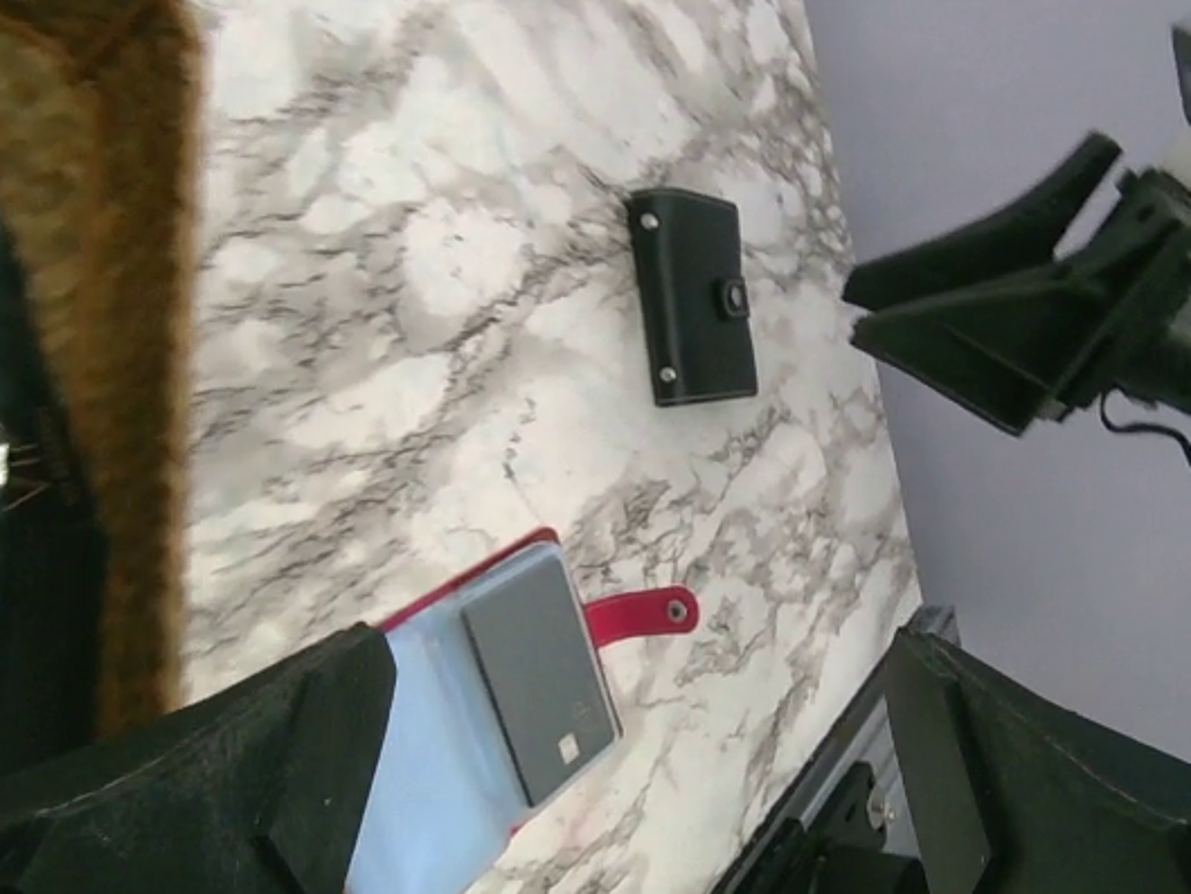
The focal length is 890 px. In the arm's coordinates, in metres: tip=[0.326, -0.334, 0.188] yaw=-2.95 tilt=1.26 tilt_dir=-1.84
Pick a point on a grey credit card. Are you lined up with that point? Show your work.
Grey credit card: at (536, 654)
Going straight down, the gripper lands at: (162, 660)
Gap right in the picture ≈ 0.135 m
Gap up in the picture ≈ 0.004 m
Picture right, in the arm's axes = (cos(yaw), sin(yaw)) = (cos(-2.95), sin(-2.95)) = (-0.982, -0.190)
Picture up, in the arm's axes = (-sin(yaw), cos(yaw)) = (0.190, -0.982)
Move = gap right × picture right + gap up × picture up = 0.135 × (-0.982, -0.190) + 0.004 × (0.190, -0.982) = (-0.132, -0.030) m
New position = tip + move = (0.326, -0.334) + (-0.132, -0.030) = (0.194, -0.364) m
Distance to move = √((-0.132)² + (-0.030)²) = 0.135 m
Lined up (within 0.02 m)? 0.135 ≥ 0.02, so no
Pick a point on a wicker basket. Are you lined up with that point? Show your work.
Wicker basket: at (91, 68)
Going straight down, the gripper lands at: (162, 660)
Gap right in the picture ≈ -0.040 m
Gap up in the picture ≈ 0.151 m
Picture right, in the arm's axes = (cos(yaw), sin(yaw)) = (cos(-2.95), sin(-2.95)) = (-0.982, -0.190)
Picture up, in the arm's axes = (-sin(yaw), cos(yaw)) = (0.190, -0.982)
Move = gap right × picture right + gap up × picture up = -0.040 × (-0.982, -0.190) + 0.151 × (0.190, -0.982) = (0.068, -0.141) m
New position = tip + move = (0.326, -0.334) + (0.068, -0.141) = (0.394, -0.475) m
Distance to move = √(0.068² + (-0.141)²) = 0.157 m
Lined up (within 0.02 m)? 0.157 ≥ 0.02, so no
